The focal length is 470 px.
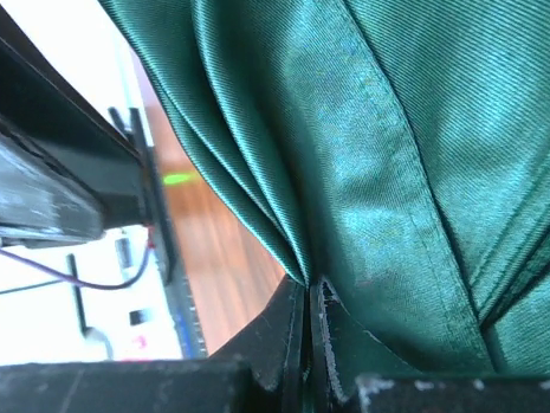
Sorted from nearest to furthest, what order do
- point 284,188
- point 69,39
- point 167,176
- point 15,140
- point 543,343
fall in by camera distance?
point 543,343 < point 15,140 < point 284,188 < point 167,176 < point 69,39

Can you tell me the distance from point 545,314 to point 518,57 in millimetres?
50

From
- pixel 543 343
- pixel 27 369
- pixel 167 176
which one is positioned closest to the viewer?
pixel 27 369

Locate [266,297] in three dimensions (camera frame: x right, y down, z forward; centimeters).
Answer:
(-0.4, 4.6, 23.5)

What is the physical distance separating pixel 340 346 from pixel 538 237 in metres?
0.04

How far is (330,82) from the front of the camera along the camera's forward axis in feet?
0.42

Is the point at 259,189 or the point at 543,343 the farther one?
the point at 259,189

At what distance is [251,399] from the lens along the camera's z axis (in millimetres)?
39

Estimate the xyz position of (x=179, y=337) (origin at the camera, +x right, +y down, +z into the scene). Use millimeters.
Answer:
(-105, 145, 517)

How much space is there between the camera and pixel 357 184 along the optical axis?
12.9 cm

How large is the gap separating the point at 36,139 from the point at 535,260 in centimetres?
14.2

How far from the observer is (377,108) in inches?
4.68

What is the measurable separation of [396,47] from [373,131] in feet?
0.07

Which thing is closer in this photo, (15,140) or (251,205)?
(15,140)

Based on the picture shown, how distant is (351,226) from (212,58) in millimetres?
63

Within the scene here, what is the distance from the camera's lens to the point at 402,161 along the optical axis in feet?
0.38

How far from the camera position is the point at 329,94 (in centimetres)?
13.1

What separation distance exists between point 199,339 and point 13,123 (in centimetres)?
31.2

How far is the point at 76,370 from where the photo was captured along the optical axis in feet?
0.11

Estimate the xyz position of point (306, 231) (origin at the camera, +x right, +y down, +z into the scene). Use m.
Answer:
(0.010, 0.008, 0.146)

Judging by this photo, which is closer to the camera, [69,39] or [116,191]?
[116,191]

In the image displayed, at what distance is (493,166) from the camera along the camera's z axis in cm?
9.3

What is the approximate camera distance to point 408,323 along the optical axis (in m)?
0.12
